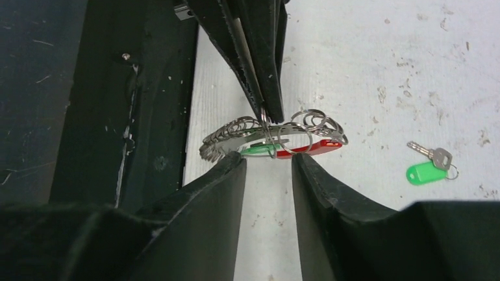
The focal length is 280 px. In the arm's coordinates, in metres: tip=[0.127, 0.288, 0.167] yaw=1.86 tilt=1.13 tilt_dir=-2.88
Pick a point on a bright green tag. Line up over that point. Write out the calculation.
Bright green tag: at (425, 172)
Going straight down, the gripper lands at: (262, 179)
Gap right in the picture ≈ 0.186 m
Gap up in the picture ≈ 0.006 m
Picture right, in the arm's axes = (cos(yaw), sin(yaw)) = (cos(1.86), sin(1.86)) = (-0.285, 0.958)
Picture up, in the arm's axes = (-sin(yaw), cos(yaw)) = (-0.958, -0.285)
Move = gap right × picture right + gap up × picture up = 0.186 × (-0.285, 0.958) + 0.006 × (-0.958, -0.285) = (-0.059, 0.176) m
New position = tip + move = (0.127, 0.288) + (-0.059, 0.176) = (0.068, 0.464) m
Length of the move = √((-0.059)² + 0.176²) = 0.186 m
Already lined up (within 0.02 m)? 0.186 ≥ 0.02, so no
